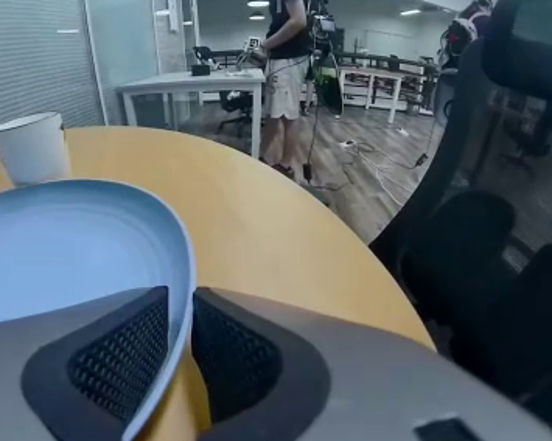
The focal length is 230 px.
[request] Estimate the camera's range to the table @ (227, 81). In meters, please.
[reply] 1.297m
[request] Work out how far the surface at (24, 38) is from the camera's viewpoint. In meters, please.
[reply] 0.388m
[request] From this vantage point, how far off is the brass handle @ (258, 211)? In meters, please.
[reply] I don't see the brass handle anywhere in the frame.
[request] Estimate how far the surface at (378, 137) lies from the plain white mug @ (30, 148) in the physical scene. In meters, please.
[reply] 3.468m
